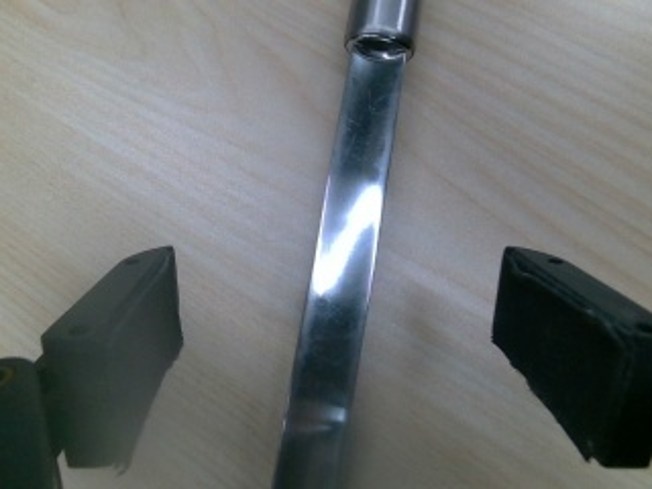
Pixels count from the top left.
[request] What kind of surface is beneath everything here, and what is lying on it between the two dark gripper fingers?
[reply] A shiny flat metal piece is lying on a light wood-grain surface between the gripper fingers.
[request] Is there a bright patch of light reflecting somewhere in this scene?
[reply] Yes, a bright white reflection shows on the metal near the middle of the picture.
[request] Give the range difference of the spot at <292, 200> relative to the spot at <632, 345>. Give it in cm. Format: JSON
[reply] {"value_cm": 7.1}
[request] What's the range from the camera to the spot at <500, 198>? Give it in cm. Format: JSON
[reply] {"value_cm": 14.2}
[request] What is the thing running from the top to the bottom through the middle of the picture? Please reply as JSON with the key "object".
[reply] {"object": "a long, flat, shiny metal strip joined to a rounded metal piece at the top"}
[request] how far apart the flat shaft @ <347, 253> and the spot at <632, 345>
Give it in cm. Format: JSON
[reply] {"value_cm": 7.4}
